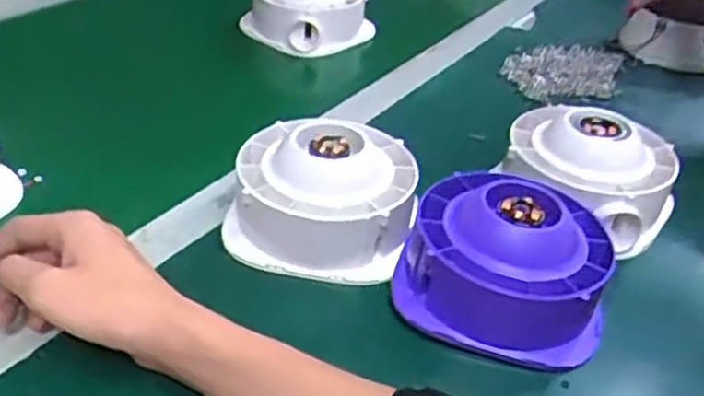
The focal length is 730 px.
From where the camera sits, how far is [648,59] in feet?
2.630

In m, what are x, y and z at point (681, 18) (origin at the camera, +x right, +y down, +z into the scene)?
(0.351, -0.191, 0.780)

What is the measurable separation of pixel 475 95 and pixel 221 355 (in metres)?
0.501

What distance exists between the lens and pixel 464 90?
0.796 m

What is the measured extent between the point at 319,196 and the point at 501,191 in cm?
12.1

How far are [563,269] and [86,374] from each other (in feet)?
0.937

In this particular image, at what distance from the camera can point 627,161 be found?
1.792ft

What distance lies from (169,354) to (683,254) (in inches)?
14.86

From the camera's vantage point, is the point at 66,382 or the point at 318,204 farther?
the point at 318,204

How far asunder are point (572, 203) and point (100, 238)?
0.306 m

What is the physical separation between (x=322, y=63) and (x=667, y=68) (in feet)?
1.241

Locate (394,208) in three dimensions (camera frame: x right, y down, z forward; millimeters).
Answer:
(28, 7, 485)

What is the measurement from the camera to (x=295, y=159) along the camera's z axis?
0.502m

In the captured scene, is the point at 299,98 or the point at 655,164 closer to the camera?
the point at 655,164

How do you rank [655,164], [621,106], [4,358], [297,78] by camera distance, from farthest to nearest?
[297,78] > [621,106] > [655,164] > [4,358]

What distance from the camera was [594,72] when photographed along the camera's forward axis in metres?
0.777

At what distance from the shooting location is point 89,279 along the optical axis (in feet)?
1.283

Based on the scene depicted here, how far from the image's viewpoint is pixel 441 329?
0.455m

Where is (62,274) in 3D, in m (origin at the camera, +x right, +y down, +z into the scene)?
(-0.154, 0.041, 0.390)

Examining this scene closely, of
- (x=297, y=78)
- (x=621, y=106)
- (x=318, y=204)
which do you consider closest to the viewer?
(x=318, y=204)

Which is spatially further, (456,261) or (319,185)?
(319,185)

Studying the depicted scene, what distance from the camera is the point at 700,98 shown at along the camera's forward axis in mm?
774

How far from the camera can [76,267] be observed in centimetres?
39.4
